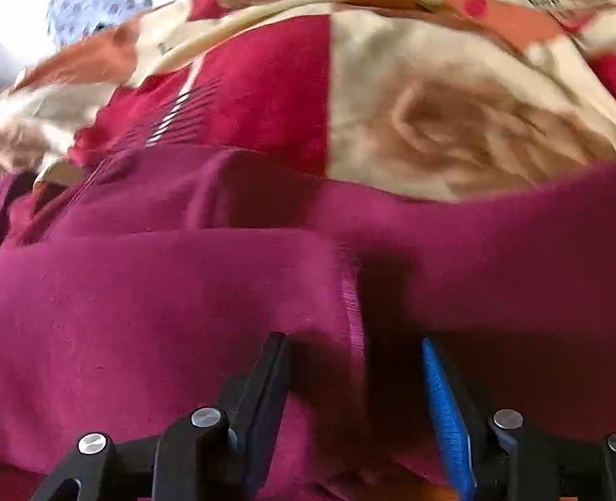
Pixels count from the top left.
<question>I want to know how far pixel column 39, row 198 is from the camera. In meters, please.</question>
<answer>approximately 0.214 meters</answer>
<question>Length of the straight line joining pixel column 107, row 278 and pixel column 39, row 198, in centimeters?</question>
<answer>approximately 13.7 centimeters</answer>
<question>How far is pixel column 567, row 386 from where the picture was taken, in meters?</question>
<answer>approximately 0.098 meters</answer>
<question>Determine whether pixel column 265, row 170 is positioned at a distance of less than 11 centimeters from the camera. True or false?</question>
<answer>false</answer>
